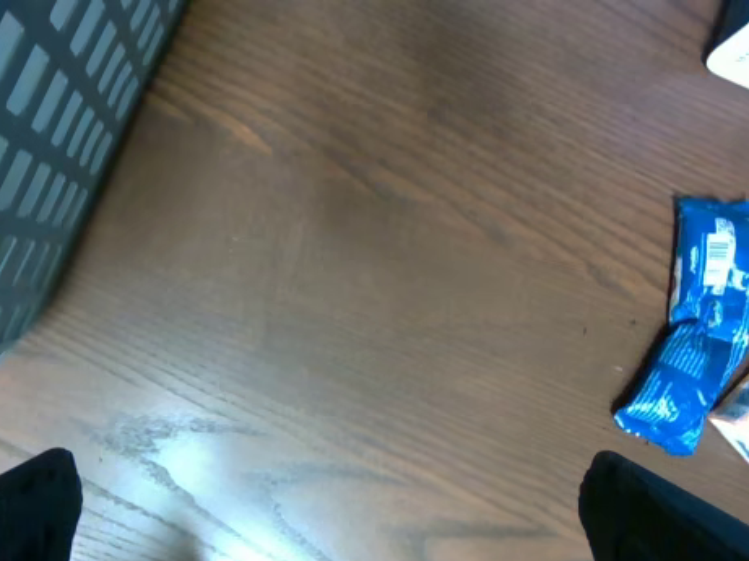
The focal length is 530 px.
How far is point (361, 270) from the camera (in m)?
0.371
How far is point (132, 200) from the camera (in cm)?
35.8
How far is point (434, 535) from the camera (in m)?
0.374
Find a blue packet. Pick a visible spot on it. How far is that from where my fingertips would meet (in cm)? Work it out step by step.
Where the fingertips would meet: at (321, 480), depth ~ 9.5 cm
Blue packet: at (704, 348), depth ~ 36.7 cm
Forward = object depth - fingertip depth = 36.7 - 9.5 = 27.2 cm
Right of the fingertips ~ 26.6 cm
Down from the fingertips ~ 0.5 cm
Straight-line distance = sqrt(forward**2 + right**2 + down**2) = sqrt(27.2**2 + 26.6**2 + 0.5**2) = 38.0 cm
